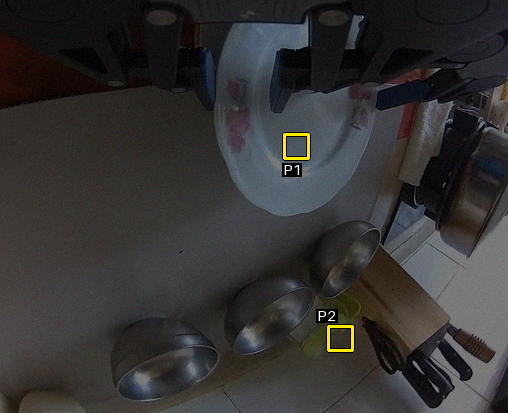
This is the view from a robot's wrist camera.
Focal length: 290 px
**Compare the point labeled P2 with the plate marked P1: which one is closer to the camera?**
the plate marked P1

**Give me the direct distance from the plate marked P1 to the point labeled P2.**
327 millimeters

